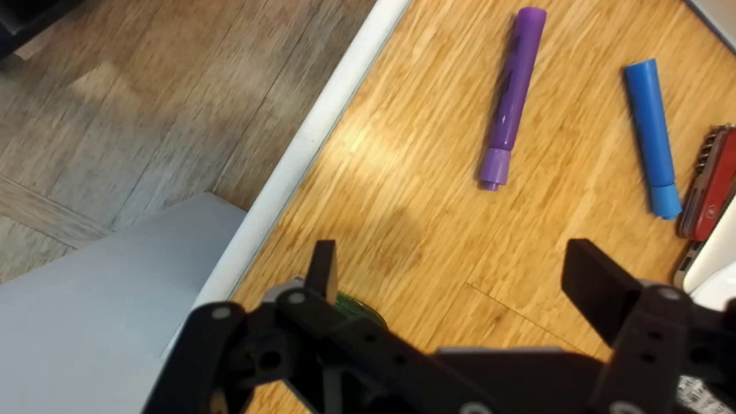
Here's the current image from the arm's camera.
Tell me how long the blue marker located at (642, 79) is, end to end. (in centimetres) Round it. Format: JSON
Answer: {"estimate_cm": 12}
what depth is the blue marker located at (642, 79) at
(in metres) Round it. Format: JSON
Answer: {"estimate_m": 0.30}
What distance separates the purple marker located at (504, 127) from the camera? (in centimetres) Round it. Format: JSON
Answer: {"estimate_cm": 28}
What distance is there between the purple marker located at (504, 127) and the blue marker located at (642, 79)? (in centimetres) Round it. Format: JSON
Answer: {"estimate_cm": 11}
